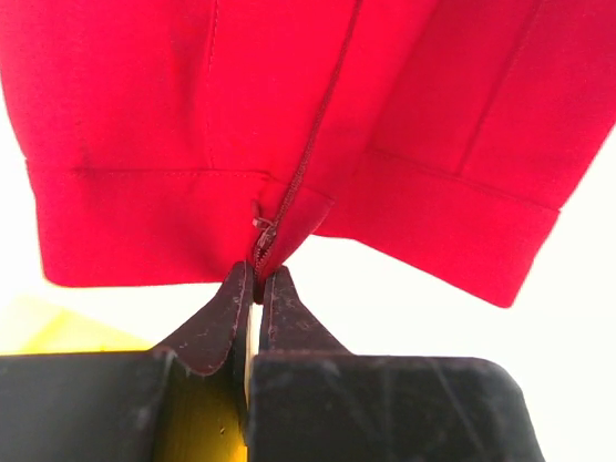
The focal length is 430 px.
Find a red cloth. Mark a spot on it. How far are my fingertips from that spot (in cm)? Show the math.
Where the fingertips would meet: at (263, 270), depth ≈ 14.9 cm
Red cloth: at (452, 84), depth ≈ 15.5 cm
Ahead = object depth - fingertip depth = 15.5 - 14.9 = 0.6 cm
Right of the fingertips ≈ 6.8 cm
Down from the fingertips ≈ -6.6 cm
Distance = sqrt(ahead^2 + right^2 + down^2) = sqrt(0.6^2 + 6.8^2 + (-6.6)^2) = 9.5 cm
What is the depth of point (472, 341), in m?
0.209
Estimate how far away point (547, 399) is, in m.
0.215
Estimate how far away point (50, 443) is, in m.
0.029
